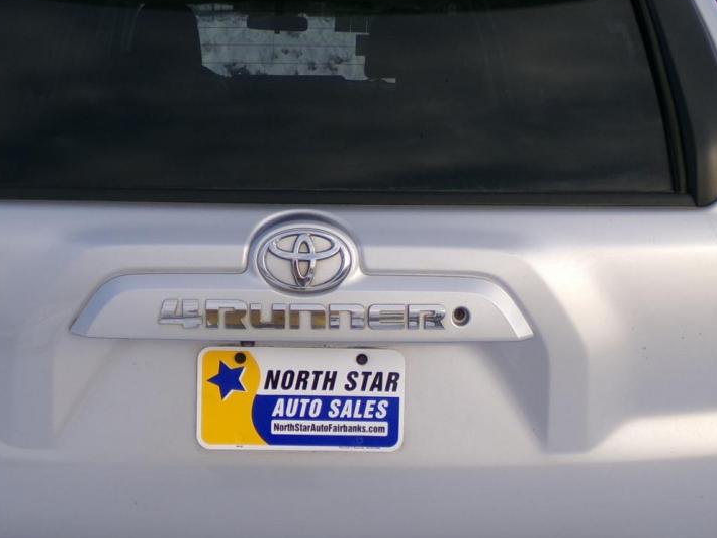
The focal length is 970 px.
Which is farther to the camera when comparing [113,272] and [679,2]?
[679,2]

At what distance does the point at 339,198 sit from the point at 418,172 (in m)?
0.16

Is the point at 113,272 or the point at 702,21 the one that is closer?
the point at 113,272

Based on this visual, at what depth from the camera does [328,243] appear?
5.29ft

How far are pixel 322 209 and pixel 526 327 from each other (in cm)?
40

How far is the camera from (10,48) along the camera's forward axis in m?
1.77

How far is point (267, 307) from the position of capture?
5.24ft

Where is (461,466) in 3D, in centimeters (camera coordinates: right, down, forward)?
(18, 34, 170)

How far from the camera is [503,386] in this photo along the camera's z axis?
1.68 meters

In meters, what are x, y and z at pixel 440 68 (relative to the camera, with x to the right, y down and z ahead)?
(0.15, -0.37, 1.82)

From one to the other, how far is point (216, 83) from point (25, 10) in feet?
1.28

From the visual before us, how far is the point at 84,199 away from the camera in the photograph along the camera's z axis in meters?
1.65

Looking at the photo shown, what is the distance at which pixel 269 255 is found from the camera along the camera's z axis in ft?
5.26

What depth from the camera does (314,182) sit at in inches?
67.2

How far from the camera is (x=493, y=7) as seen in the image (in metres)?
1.85

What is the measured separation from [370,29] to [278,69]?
19 centimetres

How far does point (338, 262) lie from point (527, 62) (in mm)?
561

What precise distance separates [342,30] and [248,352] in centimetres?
64

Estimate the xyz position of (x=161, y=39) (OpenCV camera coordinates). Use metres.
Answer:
(-0.36, -0.42, 1.79)

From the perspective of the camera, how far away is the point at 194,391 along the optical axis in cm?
164
